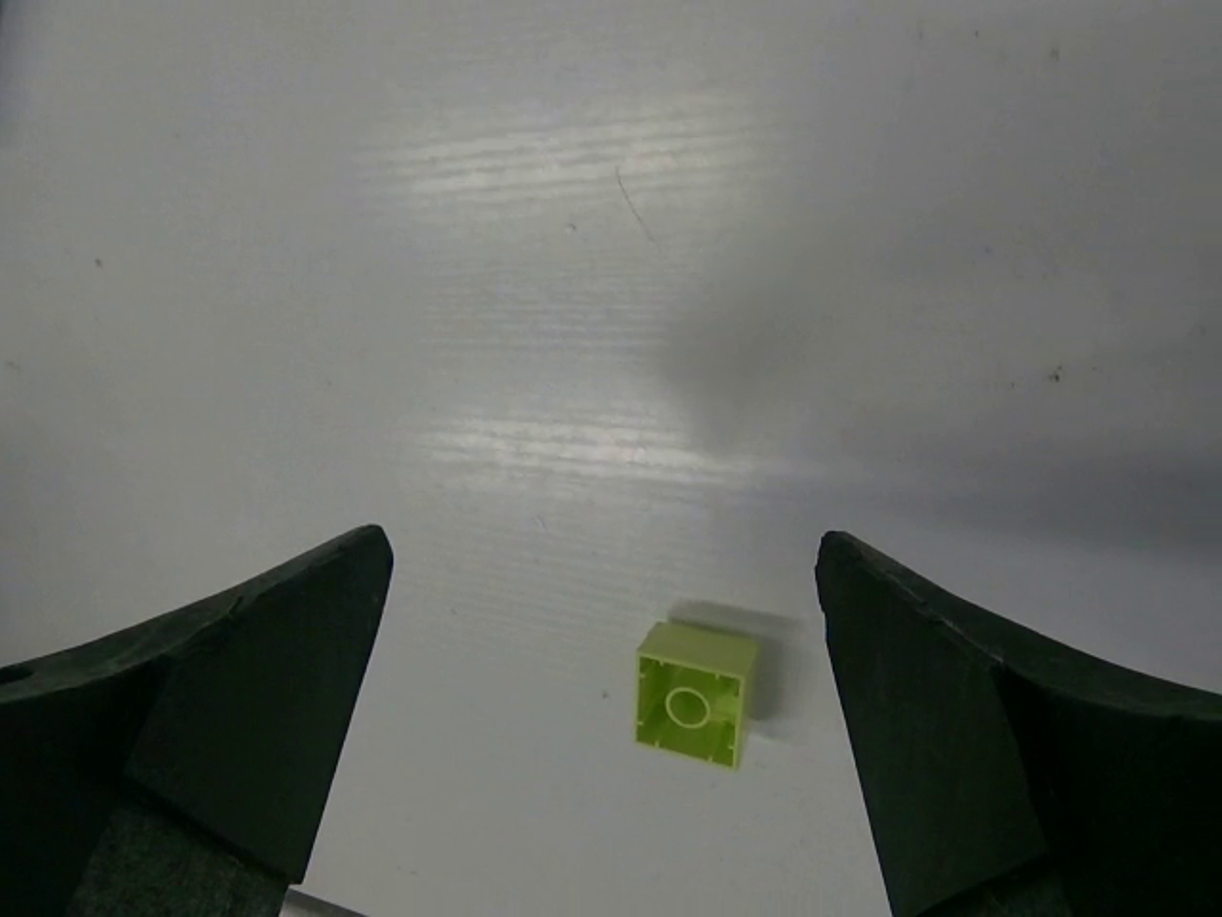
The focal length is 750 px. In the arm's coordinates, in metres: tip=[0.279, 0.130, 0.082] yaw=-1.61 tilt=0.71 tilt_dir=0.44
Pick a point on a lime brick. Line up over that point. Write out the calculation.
Lime brick: at (697, 694)
Where the gripper would land: (701, 462)
Error right in the image: about 0.005 m
Error up in the image: about -0.062 m
Image right, in the arm's axes = (cos(yaw), sin(yaw)) = (cos(-1.61), sin(-1.61)) = (-0.039, -0.999)
Image up, in the arm's axes = (-sin(yaw), cos(yaw)) = (0.999, -0.039)
Move = error right * image right + error up * image up = 0.005 * (-0.039, -0.999) + (-0.062) * (0.999, -0.039) = (-0.062, -0.003) m
New position = tip + move = (0.279, 0.130) + (-0.062, -0.003) = (0.217, 0.127) m
Distance to move = sqrt((-0.062)^2 + (-0.003)^2) = 0.062 m
Already lined up (within 0.02 m)? 0.062 >= 0.02, so no
